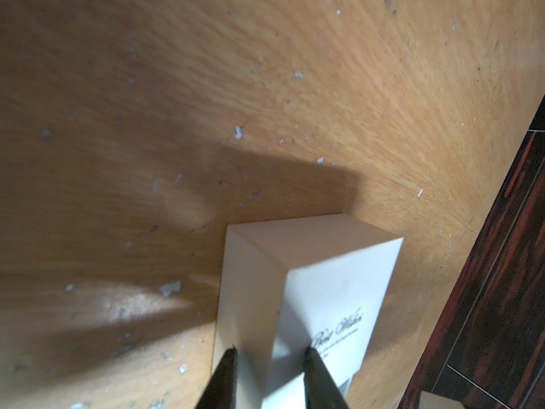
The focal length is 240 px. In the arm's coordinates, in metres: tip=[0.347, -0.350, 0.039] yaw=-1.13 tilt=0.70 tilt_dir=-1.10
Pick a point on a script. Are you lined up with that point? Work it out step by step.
Script: at (338, 330)
Where the gripper would land if lowered straight down: (261, 356)
Error right in the picture ~ 0.028 m
Error up in the picture ~ 0.006 m
Picture right, in the arm's axes = (cos(yaw), sin(yaw)) = (cos(-1.13), sin(-1.13)) = (0.427, -0.904)
Picture up, in the arm's axes = (-sin(yaw), cos(yaw)) = (0.904, 0.427)
Move = error right * picture right + error up * picture up = 0.028 * (0.427, -0.904) + 0.006 * (0.904, 0.427) = (0.017, -0.023) m
Target = tip + move = (0.347, -0.350) + (0.017, -0.023) = (0.364, -0.373) m
Distance to move = sqrt(0.017**2 + (-0.023)**2) = 0.029 m
Lined up (within 0.02 m)? 0.029 >= 0.02, so no
